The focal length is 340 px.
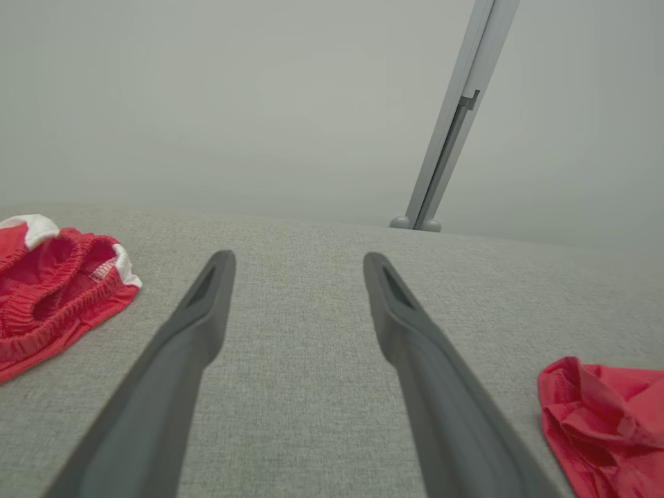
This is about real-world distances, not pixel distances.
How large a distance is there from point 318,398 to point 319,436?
0.021 meters

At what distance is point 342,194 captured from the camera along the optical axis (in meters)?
0.675

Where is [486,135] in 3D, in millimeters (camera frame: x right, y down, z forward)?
(287, -211, 639)

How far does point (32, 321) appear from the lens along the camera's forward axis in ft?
0.579

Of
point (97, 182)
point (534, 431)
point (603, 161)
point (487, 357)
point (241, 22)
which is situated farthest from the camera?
point (603, 161)

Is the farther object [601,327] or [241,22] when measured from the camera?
[241,22]

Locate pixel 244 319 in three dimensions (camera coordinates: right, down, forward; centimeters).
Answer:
(-6.3, 5.1, 23.9)

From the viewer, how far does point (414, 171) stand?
2.175 ft

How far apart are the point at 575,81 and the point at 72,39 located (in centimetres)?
84.4

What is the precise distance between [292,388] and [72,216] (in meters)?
0.307

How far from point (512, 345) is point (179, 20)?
606 millimetres

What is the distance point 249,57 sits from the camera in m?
0.524

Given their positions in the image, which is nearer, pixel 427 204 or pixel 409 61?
pixel 409 61

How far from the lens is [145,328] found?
0.217 m

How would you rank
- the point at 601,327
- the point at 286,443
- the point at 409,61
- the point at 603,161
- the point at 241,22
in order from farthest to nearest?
the point at 603,161 > the point at 409,61 > the point at 241,22 > the point at 601,327 > the point at 286,443

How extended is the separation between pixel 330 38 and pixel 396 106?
0.517 ft

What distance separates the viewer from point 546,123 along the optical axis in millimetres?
631

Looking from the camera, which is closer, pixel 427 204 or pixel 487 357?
pixel 487 357

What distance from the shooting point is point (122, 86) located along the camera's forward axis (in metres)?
0.525

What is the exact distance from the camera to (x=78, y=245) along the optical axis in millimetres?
210

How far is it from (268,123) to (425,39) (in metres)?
0.291

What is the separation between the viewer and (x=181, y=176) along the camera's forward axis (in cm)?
62.3

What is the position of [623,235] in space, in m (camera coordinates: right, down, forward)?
(0.662, -0.031, 0.787)
